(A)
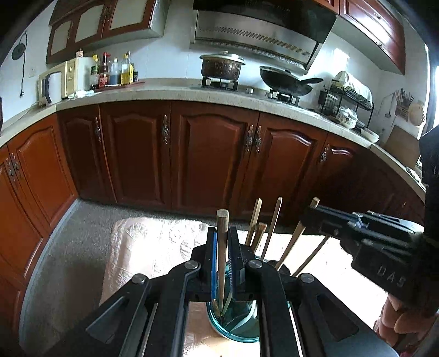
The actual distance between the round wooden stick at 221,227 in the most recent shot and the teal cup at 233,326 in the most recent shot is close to 18 centimetres.
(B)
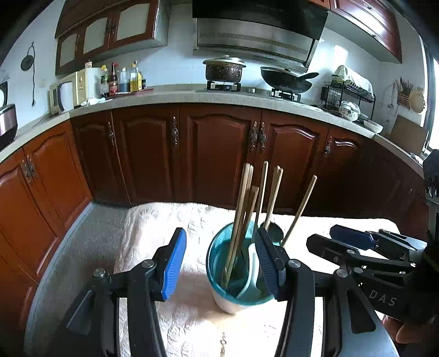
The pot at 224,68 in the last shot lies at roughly 75 centimetres from the camera.
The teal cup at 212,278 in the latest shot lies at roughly 20 centimetres from the camera.
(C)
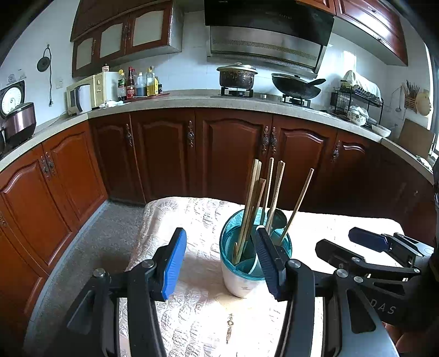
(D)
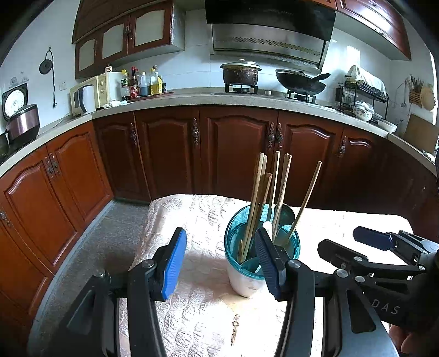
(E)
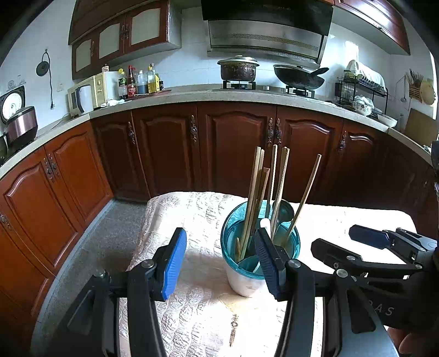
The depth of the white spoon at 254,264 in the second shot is 20 centimetres.
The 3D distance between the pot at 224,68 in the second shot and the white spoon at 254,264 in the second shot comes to 93 centimetres.
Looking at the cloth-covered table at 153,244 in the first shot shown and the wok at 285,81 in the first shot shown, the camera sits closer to the cloth-covered table.
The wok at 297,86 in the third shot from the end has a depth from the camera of 78 centimetres.
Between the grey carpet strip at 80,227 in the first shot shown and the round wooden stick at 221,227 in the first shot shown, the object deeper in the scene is the grey carpet strip.
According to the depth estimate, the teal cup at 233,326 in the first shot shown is 18 centimetres from the camera.
